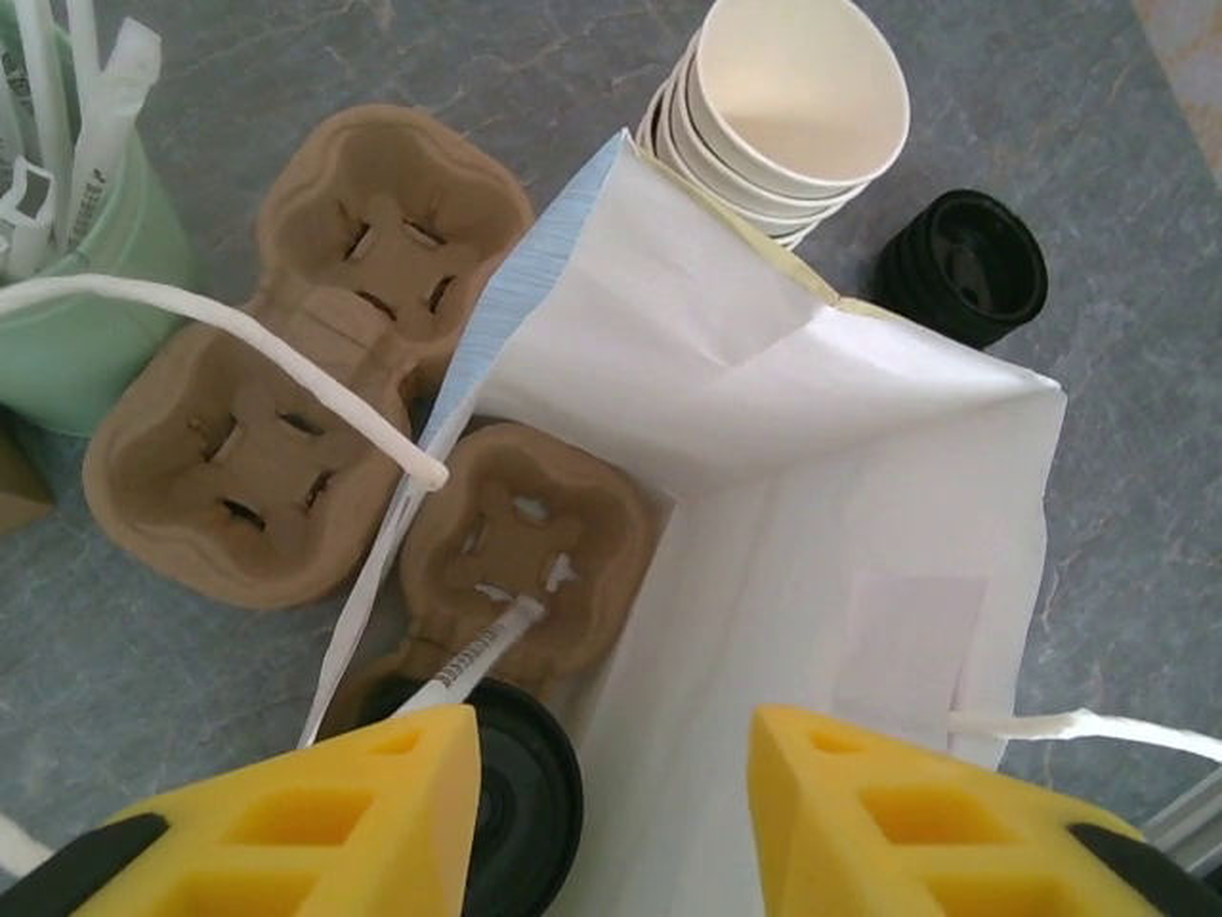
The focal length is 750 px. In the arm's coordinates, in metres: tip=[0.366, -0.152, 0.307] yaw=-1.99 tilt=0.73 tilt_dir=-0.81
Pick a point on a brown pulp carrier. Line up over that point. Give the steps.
Brown pulp carrier: pixel (526, 554)
Where the gripper would land: (430, 657)
Gap right in the picture: about 0.049 m
Gap up in the picture: about 0.048 m
Picture right, in the arm's axes = (cos(yaw), sin(yaw)) = (cos(-1.99), sin(-1.99)) = (-0.407, -0.913)
Picture up, in the arm's axes = (-sin(yaw), cos(yaw)) = (0.913, -0.407)
Move = gap right * picture right + gap up * picture up = 0.049 * (-0.407, -0.913) + 0.048 * (0.913, -0.407) = (0.024, -0.064) m
Target = tip + move = (0.366, -0.152) + (0.024, -0.064) = (0.390, -0.216) m
Distance to move = sqrt(0.024^2 + (-0.064)^2) = 0.068 m
Lined up to begin with (within 0.02 m)? 0.068 >= 0.02, so no
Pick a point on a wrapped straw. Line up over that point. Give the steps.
Wrapped straw: pixel (476, 650)
Where the gripper would land: (430, 657)
Gap right in the picture: about 0.018 m
Gap up in the picture: about 0.002 m
Picture right, in the arm's axes = (cos(yaw), sin(yaw)) = (cos(-1.99), sin(-1.99)) = (-0.407, -0.913)
Picture up, in the arm's axes = (-sin(yaw), cos(yaw)) = (0.913, -0.407)
Move = gap right * picture right + gap up * picture up = 0.018 * (-0.407, -0.913) + 0.002 * (0.913, -0.407) = (-0.005, -0.017) m
Target = tip + move = (0.366, -0.152) + (-0.005, -0.017) = (0.361, -0.169) m
Distance to move = sqrt((-0.005)^2 + (-0.017)^2) = 0.018 m
Lined up to begin with (within 0.02 m)? 0.018 < 0.02, so yes
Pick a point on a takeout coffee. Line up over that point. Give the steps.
Takeout coffee: pixel (512, 799)
Where the gripper would land: (430, 657)
Gap right in the picture: about 0.020 m
Gap up in the picture: about -0.043 m
Picture right, in the arm's axes = (cos(yaw), sin(yaw)) = (cos(-1.99), sin(-1.99)) = (-0.407, -0.913)
Picture up, in the arm's axes = (-sin(yaw), cos(yaw)) = (0.913, -0.407)
Move = gap right * picture right + gap up * picture up = 0.020 * (-0.407, -0.913) + (-0.043) * (0.913, -0.407) = (-0.047, -0.001) m
Target = tip + move = (0.366, -0.152) + (-0.047, -0.001) = (0.319, -0.153) m
Distance to move = sqrt((-0.047)^2 + (-0.001)^2) = 0.047 m
Lined up to begin with (within 0.02 m)? 0.047 >= 0.02, so no
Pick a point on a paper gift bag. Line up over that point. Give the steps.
Paper gift bag: pixel (821, 495)
Where the gripper would land: (430, 657)
Gap right in the picture: about 0.103 m
Gap up in the picture: about 0.051 m
Picture right, in the arm's axes = (cos(yaw), sin(yaw)) = (cos(-1.99), sin(-1.99)) = (-0.407, -0.913)
Picture up, in the arm's axes = (-sin(yaw), cos(yaw)) = (0.913, -0.407)
Move = gap right * picture right + gap up * picture up = 0.103 * (-0.407, -0.913) + 0.051 * (0.913, -0.407) = (0.005, -0.115) m
Target = tip + move = (0.366, -0.152) + (0.005, -0.115) = (0.371, -0.267) m
Distance to move = sqrt(0.005^2 + (-0.115)^2) = 0.115 m
Lined up to begin with (within 0.02 m)? 0.115 >= 0.02, so no
